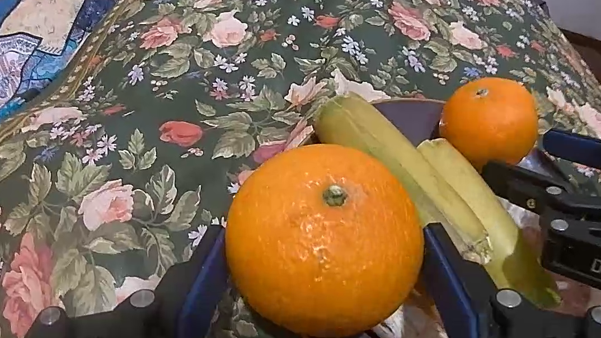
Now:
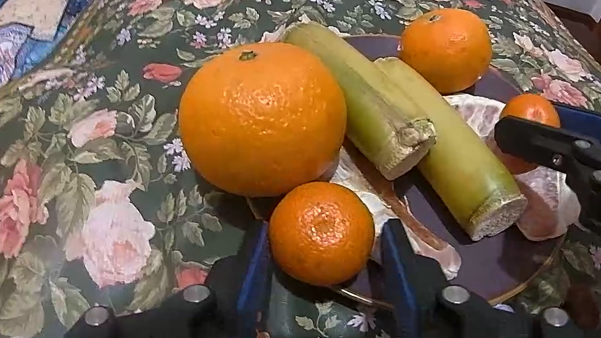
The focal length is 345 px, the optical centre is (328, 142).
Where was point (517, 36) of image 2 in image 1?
[551, 91]
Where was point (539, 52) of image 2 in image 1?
[571, 109]
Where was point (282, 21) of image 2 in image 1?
[312, 72]
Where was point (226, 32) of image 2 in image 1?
[250, 81]
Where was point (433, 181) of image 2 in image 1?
hidden
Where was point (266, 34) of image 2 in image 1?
[293, 88]
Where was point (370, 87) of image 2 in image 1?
[426, 195]
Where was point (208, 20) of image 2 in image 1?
[228, 62]
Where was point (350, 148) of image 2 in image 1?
hidden
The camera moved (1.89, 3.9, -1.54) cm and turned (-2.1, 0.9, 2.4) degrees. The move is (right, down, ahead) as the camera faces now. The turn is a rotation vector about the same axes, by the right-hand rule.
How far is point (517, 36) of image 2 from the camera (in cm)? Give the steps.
In image 1: (551, 91)
Lens distortion: too large to triangulate
Estimated depth ≈ 30.7 cm
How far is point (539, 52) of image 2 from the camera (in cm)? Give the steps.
In image 1: (571, 109)
Lens distortion: too large to triangulate
Estimated depth ≈ 30.0 cm
